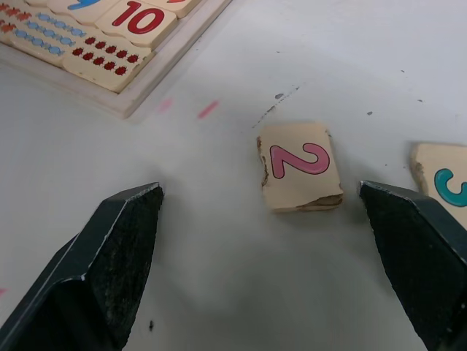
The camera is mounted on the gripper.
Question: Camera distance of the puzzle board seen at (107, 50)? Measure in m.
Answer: 0.134 m

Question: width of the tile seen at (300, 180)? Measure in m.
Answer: 0.025 m

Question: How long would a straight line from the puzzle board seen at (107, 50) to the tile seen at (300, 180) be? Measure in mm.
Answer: 109 mm

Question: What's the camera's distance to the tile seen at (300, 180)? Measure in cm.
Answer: 10.1 cm

